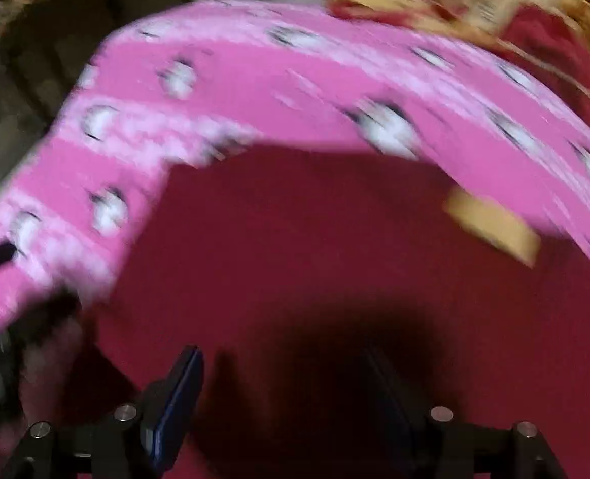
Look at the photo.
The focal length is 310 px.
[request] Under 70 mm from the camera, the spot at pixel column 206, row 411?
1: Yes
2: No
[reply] 2: No
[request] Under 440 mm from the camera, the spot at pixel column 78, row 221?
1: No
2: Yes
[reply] 2: Yes
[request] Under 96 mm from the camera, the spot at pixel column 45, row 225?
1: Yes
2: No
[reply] 2: No
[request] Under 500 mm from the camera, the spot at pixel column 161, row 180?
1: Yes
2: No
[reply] 1: Yes
